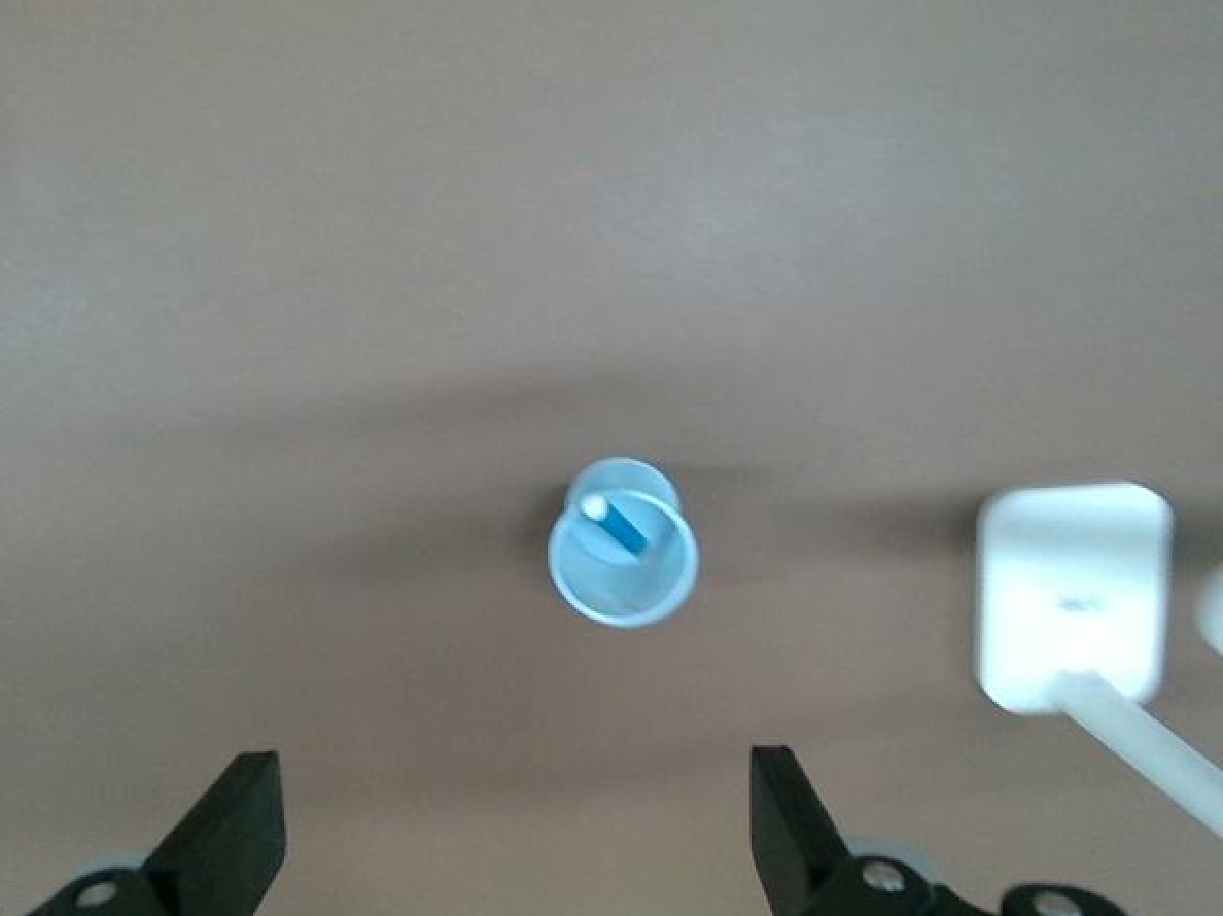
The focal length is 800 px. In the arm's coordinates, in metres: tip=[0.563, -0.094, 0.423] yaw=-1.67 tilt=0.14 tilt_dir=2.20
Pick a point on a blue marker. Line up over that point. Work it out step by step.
Blue marker: pixel (598, 507)
Going straight down, the gripper lands at: (611, 434)
Offset right in the image ≈ -0.003 m
Offset up in the image ≈ -0.027 m
Image right, in the arm's axes = (cos(yaw), sin(yaw)) = (cos(-1.67), sin(-1.67)) = (-0.099, -0.995)
Image up, in the arm's axes = (-sin(yaw), cos(yaw)) = (0.995, -0.099)
Move = offset right × image right + offset up × image up = -0.003 × (-0.099, -0.995) + (-0.027) × (0.995, -0.099) = (-0.027, 0.006) m
New position = tip + move = (0.563, -0.094) + (-0.027, 0.006) = (0.536, -0.088) m
Distance to move = √((-0.027)² + 0.006²) = 0.028 m
Already lined up (within 0.02 m)? 0.028 ≥ 0.02, so no
